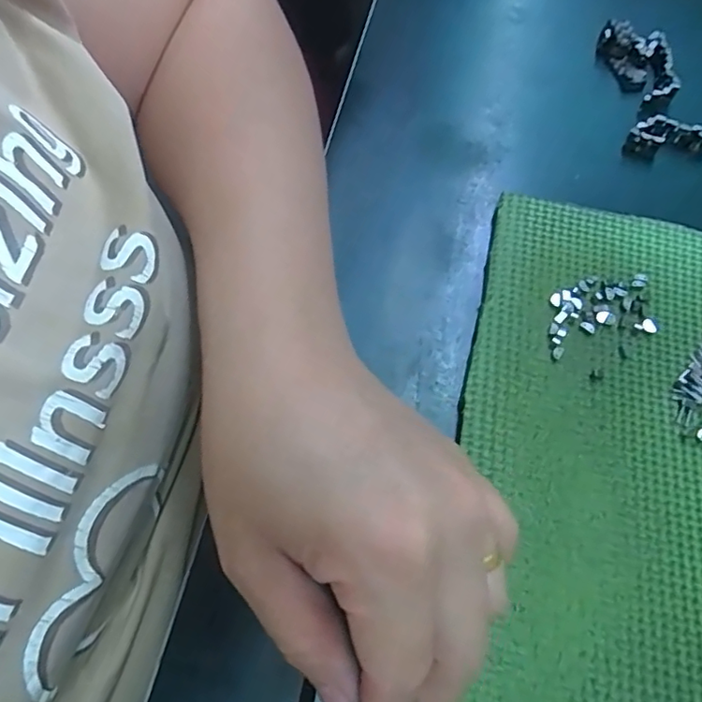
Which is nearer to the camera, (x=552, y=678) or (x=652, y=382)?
(x=552, y=678)

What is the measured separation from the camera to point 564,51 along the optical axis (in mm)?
374

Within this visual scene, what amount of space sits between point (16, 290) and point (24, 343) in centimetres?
1.4

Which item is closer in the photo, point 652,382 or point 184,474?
point 184,474

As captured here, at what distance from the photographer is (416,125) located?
1.090ft

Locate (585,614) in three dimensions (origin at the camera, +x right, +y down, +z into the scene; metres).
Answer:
(0.087, 0.098, 0.199)

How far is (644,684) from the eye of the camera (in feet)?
0.622

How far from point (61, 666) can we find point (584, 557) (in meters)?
0.183

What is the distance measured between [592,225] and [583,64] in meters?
0.146

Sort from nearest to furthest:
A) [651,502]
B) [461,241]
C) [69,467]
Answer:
[69,467], [651,502], [461,241]

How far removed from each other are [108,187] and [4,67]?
0.041m

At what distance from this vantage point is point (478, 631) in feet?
0.470

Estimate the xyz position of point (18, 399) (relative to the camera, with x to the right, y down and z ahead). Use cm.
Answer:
(-8.4, 1.2, 13.8)

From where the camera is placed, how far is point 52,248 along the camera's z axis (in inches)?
5.88

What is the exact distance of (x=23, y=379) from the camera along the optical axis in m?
0.138

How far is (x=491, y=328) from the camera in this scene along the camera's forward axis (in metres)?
0.257

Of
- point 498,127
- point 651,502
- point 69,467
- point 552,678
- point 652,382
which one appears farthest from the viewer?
point 498,127

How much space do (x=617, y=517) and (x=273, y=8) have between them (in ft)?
0.870

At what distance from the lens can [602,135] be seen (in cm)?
33.1

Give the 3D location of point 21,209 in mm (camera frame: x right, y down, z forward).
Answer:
(-85, -36, 144)

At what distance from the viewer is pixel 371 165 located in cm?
31.8

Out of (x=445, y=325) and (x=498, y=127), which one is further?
(x=498, y=127)
